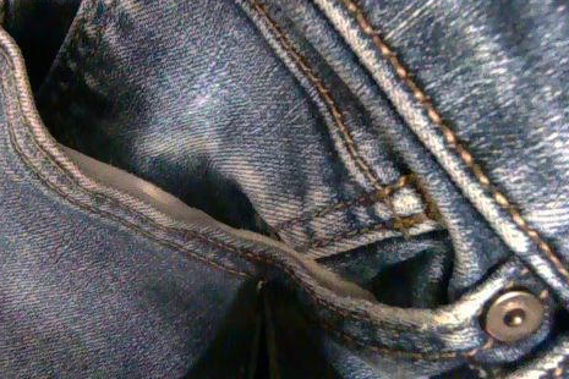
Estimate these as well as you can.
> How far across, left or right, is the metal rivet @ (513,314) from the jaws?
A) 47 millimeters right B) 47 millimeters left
A) 47 millimeters right
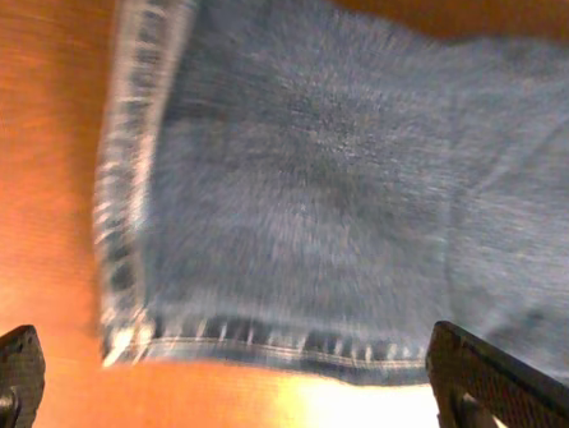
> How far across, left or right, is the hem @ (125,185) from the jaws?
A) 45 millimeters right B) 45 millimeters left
B) 45 millimeters left
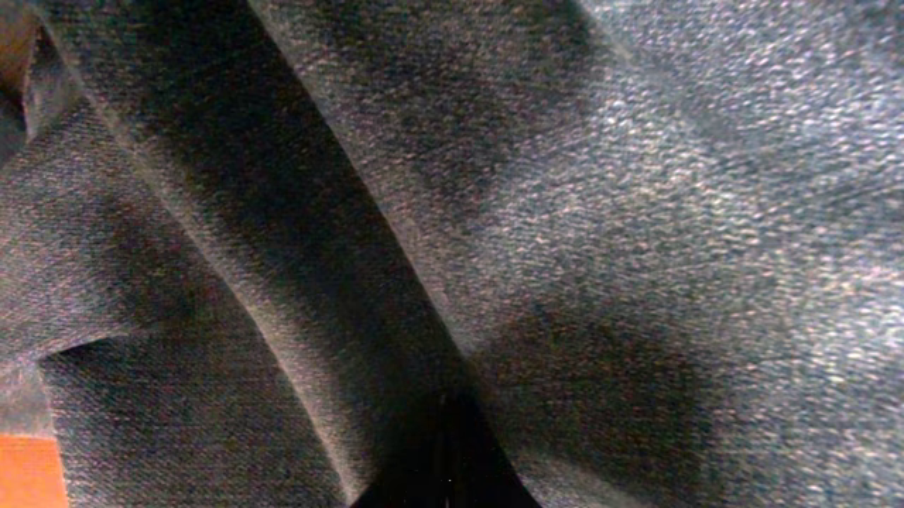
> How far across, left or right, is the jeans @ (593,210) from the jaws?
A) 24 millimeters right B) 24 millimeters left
A) 24 millimeters right
